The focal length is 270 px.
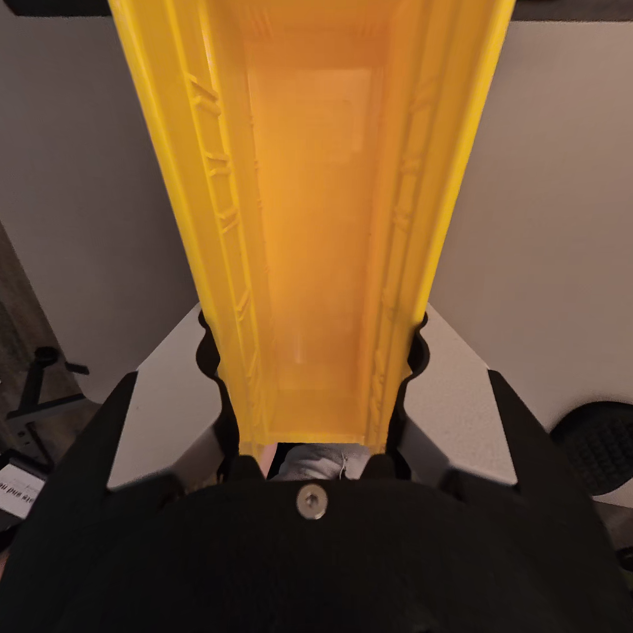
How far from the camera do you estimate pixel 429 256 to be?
10.3cm

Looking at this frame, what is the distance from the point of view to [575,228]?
0.906ft

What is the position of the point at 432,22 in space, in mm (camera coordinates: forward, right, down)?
(98, 43, -109)

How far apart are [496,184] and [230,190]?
0.901 ft

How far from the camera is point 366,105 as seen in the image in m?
0.16

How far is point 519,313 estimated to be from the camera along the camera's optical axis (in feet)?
1.07

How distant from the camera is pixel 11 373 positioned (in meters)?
1.78

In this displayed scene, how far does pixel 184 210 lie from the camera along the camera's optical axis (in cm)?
9.7

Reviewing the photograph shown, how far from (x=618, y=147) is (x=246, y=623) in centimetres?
40.3

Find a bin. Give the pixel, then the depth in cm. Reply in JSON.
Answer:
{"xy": [308, 205], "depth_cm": 18.7}

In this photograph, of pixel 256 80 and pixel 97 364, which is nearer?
pixel 256 80

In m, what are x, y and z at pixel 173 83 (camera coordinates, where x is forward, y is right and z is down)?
(0.089, -0.048, -0.078)

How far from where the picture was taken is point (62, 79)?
289mm

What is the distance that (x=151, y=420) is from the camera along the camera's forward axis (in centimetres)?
7.0

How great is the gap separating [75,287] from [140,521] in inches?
20.20

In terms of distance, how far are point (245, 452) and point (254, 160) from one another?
18.9 cm

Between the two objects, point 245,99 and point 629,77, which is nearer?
point 245,99

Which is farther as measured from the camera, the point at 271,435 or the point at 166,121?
the point at 271,435

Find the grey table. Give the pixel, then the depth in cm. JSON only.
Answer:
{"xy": [85, 171], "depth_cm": 33.1}
